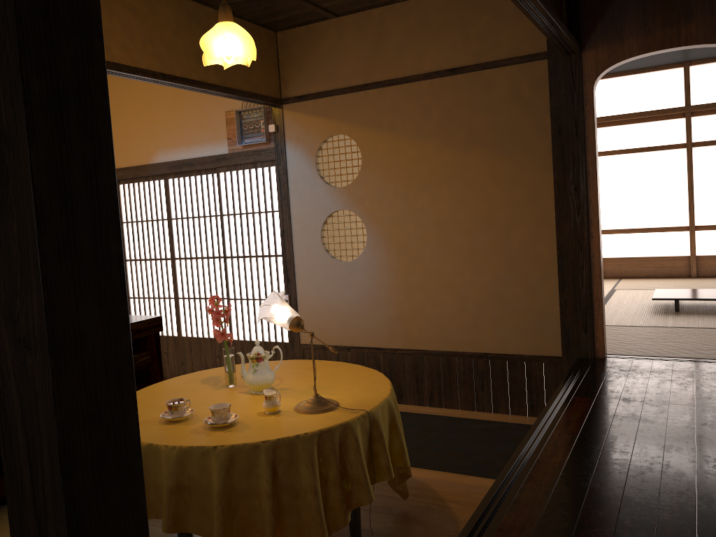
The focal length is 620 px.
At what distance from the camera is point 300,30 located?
4984 mm

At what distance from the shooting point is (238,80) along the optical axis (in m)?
4.65

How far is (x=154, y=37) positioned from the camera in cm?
393

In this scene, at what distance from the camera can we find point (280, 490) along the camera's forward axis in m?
2.32

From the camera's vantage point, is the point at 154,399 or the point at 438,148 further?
the point at 438,148

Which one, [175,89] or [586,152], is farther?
[175,89]

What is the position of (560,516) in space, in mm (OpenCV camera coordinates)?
(689, 904, 2108)

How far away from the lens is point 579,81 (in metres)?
4.02

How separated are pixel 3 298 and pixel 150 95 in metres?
5.56

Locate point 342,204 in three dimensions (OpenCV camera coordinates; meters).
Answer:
(-0.13, -0.37, 4.94)

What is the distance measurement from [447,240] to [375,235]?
597 mm

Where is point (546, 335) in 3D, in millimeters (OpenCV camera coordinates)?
(1298, 588, 4268)

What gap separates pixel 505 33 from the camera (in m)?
4.22

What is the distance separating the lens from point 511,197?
430 centimetres

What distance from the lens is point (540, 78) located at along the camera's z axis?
163 inches

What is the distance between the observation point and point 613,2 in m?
3.89

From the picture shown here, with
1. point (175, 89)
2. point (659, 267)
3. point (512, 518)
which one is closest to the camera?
point (512, 518)

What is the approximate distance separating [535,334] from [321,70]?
102 inches

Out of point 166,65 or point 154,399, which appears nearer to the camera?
point 154,399

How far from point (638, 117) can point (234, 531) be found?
23.5 ft

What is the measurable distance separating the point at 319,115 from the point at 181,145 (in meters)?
1.50

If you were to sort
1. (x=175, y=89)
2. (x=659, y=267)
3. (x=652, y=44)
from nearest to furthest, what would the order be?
(x=652, y=44) < (x=175, y=89) < (x=659, y=267)

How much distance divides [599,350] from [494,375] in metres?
0.75
